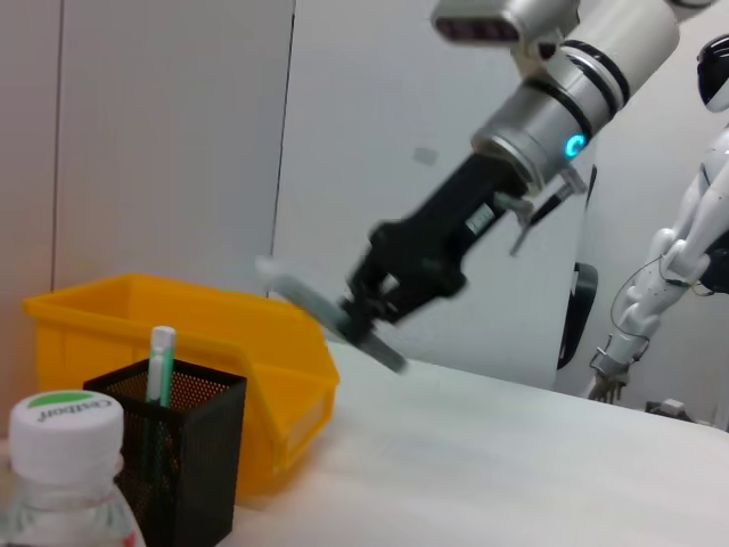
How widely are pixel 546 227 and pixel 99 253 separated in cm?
52.0

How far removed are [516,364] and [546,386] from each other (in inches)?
1.81

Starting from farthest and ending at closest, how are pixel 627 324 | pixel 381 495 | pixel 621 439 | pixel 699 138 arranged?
pixel 699 138 → pixel 627 324 → pixel 621 439 → pixel 381 495

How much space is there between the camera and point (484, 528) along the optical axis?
0.52m

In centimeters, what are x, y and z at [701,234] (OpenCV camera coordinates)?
(86.5, -10.6, 176.2)

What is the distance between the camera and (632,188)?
226.5 centimetres

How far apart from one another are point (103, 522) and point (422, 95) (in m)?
0.73

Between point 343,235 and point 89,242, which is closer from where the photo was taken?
point 89,242

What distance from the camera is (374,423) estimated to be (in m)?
0.68

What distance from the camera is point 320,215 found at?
3.034 feet

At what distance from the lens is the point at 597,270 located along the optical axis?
2.34 metres

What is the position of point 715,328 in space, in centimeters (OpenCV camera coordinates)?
(113.1, 16.6, 220.9)

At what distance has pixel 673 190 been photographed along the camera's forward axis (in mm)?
2233

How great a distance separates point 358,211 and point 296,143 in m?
0.12

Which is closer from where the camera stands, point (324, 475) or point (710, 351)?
point (324, 475)

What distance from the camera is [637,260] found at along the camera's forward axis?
7.560ft

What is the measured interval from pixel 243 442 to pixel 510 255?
1.611 feet

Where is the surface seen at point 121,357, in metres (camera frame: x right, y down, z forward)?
(-0.173, 0.060, 0.513)

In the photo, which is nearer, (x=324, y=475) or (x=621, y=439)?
(x=324, y=475)

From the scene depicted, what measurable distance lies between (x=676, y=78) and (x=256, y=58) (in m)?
1.79

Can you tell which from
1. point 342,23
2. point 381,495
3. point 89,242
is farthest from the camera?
point 342,23

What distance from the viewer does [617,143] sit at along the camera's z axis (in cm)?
225.6

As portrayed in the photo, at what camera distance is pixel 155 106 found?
0.66 m
